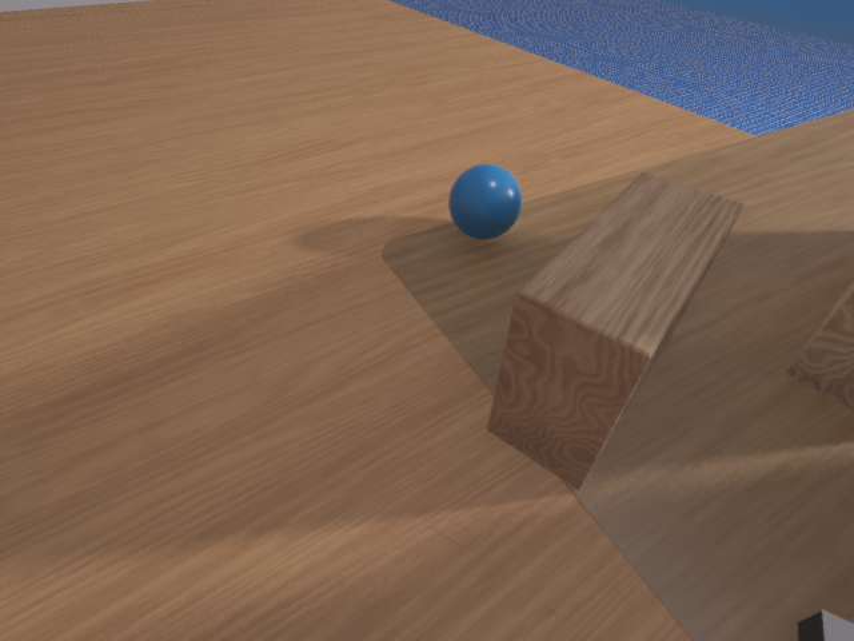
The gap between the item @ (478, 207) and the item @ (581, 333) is 61 mm.
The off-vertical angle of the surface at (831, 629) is 90°.
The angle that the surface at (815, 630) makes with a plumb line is 0°.
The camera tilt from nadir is 46°.
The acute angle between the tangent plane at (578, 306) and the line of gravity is 90°.
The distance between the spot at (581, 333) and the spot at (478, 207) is 143 mm.
